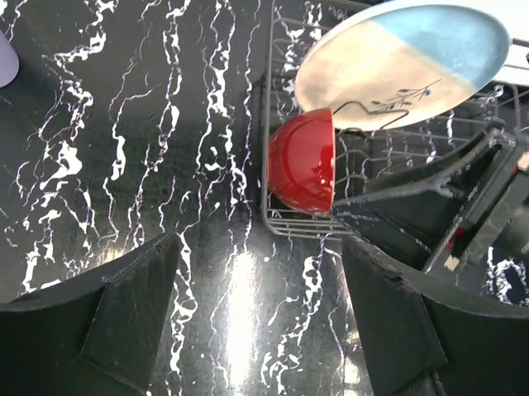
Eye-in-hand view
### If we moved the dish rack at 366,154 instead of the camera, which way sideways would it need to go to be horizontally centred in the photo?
Left

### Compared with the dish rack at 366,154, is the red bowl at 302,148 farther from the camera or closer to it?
Closer

